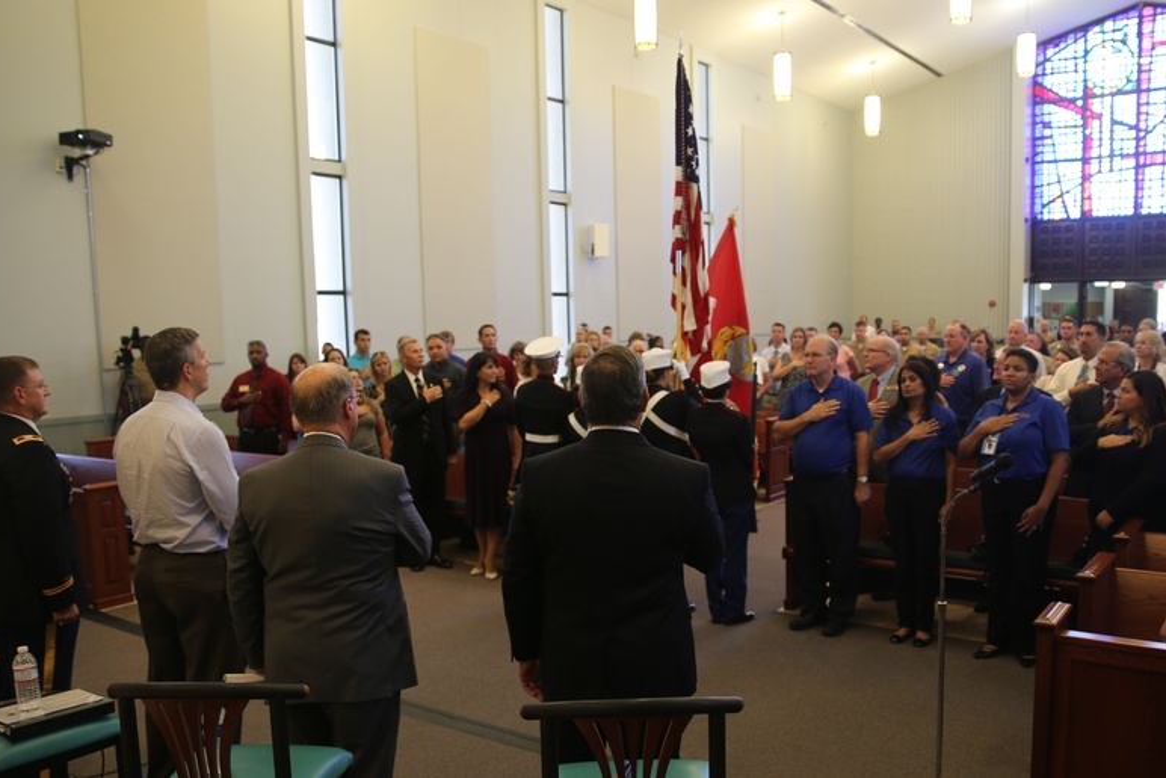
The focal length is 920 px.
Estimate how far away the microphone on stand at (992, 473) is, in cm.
302.1
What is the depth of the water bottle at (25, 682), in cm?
274.4
